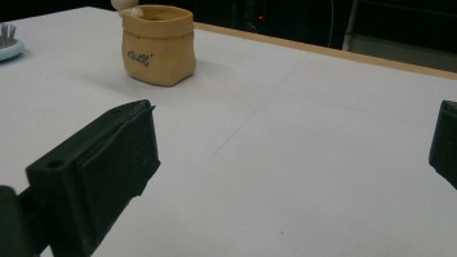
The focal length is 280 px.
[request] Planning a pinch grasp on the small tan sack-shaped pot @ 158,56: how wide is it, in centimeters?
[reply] Around 8.0 centimeters, I'd say.
